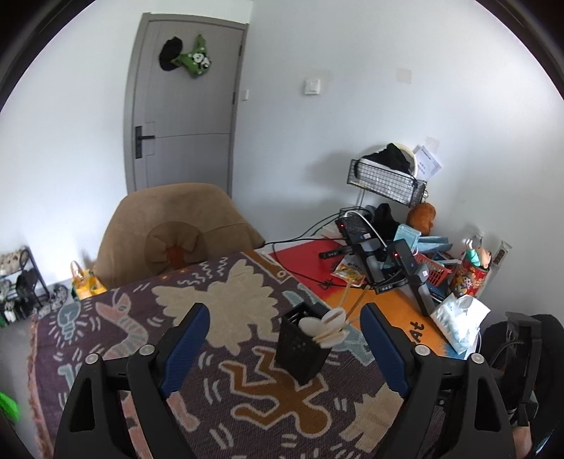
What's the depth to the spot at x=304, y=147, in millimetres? 1045 millimetres.
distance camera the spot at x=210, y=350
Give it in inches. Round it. 13 inches.
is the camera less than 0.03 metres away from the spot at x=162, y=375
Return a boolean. False
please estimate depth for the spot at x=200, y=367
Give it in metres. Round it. 0.30 metres.
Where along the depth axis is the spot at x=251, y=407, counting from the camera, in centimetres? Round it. 26 centimetres.
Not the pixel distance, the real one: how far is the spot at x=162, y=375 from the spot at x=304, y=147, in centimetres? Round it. 114 centimetres.
